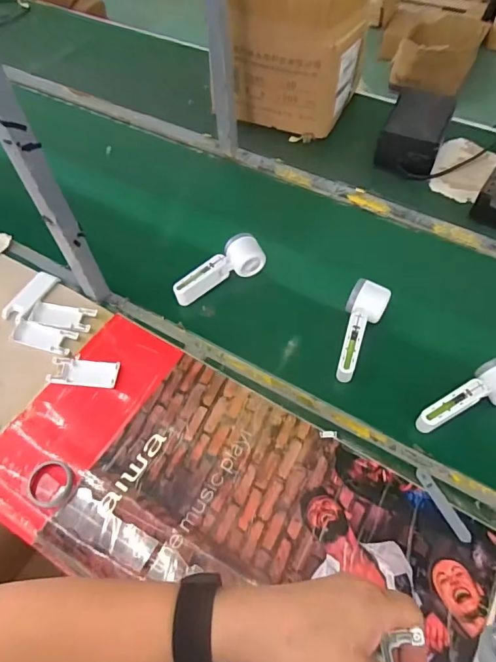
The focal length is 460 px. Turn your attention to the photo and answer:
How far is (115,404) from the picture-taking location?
0.663 m

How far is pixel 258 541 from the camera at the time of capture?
56.6 centimetres

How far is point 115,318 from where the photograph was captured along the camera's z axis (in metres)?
0.750

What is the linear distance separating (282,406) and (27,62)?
1.135 m

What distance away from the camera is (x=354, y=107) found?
1013mm

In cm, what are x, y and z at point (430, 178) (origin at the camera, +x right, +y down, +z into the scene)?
(35.9, -29.9, 90.1)

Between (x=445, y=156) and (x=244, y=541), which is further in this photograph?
(x=445, y=156)

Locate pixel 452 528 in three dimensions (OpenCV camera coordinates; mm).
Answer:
(250, 241, 561)

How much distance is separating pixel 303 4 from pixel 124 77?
0.526 m

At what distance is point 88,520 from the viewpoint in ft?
1.913

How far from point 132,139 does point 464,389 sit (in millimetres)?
857

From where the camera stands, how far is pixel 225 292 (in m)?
0.801

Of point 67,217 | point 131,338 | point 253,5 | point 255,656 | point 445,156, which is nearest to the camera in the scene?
point 255,656

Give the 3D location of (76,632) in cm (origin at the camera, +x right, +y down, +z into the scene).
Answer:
(-9.7, 17.0, 25.9)

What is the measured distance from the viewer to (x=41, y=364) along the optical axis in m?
0.693

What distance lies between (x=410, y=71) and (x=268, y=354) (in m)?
1.885

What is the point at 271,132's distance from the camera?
1.014 metres

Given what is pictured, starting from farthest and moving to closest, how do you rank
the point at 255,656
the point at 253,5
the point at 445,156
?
the point at 445,156
the point at 253,5
the point at 255,656

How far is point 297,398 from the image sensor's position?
67.0cm

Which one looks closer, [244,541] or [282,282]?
[244,541]

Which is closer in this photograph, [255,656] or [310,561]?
[255,656]

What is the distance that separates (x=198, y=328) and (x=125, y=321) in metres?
0.123

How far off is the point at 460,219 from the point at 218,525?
2.208 ft
